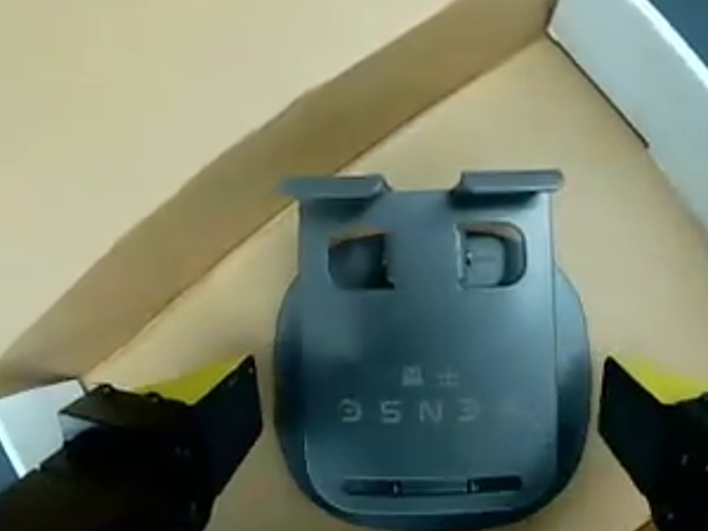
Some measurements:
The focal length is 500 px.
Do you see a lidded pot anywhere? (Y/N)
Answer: N.
Where in the image can you see a dark metal phone stand?
Answer: (430,390)
